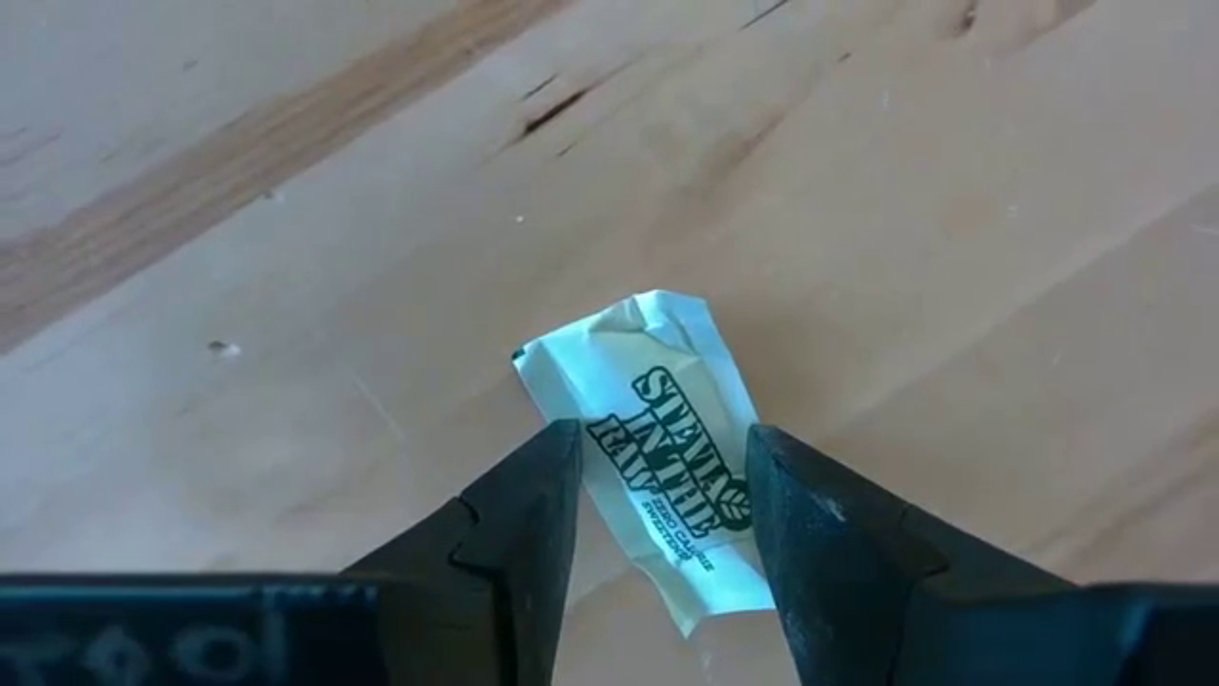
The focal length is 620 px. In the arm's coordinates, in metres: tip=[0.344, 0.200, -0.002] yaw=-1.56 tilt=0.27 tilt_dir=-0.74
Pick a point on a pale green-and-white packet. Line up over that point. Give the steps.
Pale green-and-white packet: at (633, 372)
Going straight down, the gripper lands at: (671, 456)
Error right in the picture ≈ -0.008 m
Error up in the picture ≈ 0.017 m
Picture right, in the arm's axes = (cos(yaw), sin(yaw)) = (cos(-1.56), sin(-1.56)) = (0.011, -1.000)
Picture up, in the arm's axes = (-sin(yaw), cos(yaw)) = (1.000, 0.011)
Move = error right × picture right + error up × picture up = -0.008 × (0.011, -1.000) + 0.017 × (1.000, 0.011) = (0.017, 0.008) m
Target = tip + move = (0.344, 0.200) + (0.017, 0.008) = (0.361, 0.208) m
Length of the move = √(0.017² + 0.008²) = 0.019 m
Lined up to begin with (within 0.02 m)? 0.019 < 0.02, so yes
